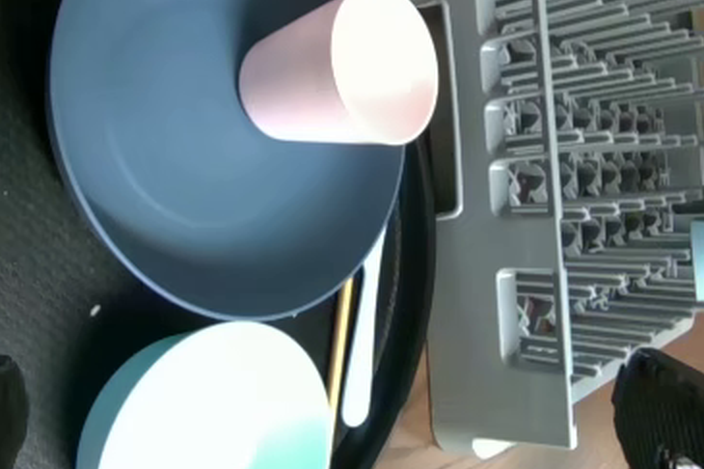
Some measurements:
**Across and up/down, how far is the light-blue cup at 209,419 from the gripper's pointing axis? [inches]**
Left by 2.2 inches; down by 6.9 inches.

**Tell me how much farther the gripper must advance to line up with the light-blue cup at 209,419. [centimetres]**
Around 14.8 centimetres.

